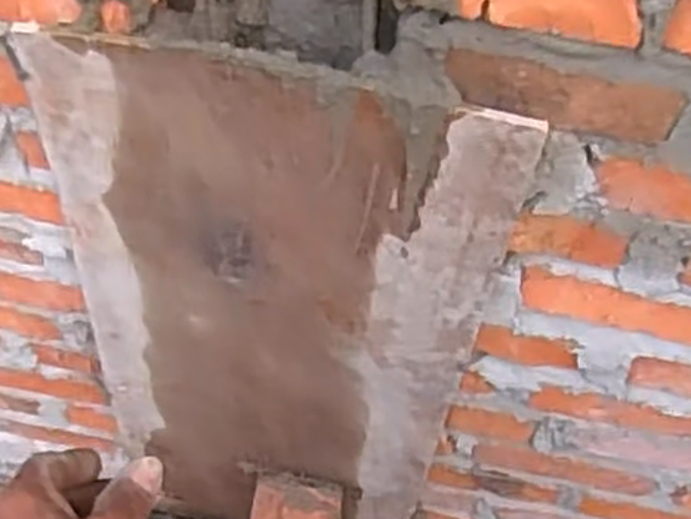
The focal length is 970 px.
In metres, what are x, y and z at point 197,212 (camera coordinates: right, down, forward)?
(-0.098, -0.031, 0.644)

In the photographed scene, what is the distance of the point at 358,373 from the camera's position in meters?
0.76

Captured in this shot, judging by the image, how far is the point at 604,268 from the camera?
625 millimetres

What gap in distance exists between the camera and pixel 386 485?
0.90 meters

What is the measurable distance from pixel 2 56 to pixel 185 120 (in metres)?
0.12

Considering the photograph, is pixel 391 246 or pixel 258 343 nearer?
pixel 391 246

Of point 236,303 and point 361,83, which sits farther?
point 236,303

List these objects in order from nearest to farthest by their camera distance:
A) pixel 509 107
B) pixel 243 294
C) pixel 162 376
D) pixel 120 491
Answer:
pixel 120 491 → pixel 509 107 → pixel 243 294 → pixel 162 376

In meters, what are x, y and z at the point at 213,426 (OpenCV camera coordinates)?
(-0.120, 0.153, 0.874)

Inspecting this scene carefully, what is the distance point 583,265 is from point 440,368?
151 mm

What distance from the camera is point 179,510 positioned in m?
1.05

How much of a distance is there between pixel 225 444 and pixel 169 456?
83 mm

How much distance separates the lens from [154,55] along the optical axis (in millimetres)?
550

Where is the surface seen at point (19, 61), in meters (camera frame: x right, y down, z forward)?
(-0.186, -0.113, 0.567)

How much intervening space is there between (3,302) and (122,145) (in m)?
0.27

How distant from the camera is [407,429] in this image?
80.8 centimetres

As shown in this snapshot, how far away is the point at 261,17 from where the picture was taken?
612 millimetres

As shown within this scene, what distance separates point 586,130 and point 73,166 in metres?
0.32

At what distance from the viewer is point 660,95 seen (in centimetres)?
51.5

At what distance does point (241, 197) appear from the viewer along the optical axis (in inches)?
24.64

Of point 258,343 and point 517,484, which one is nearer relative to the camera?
point 258,343

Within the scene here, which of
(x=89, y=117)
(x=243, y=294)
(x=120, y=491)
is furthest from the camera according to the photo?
(x=243, y=294)

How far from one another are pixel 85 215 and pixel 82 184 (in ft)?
0.11
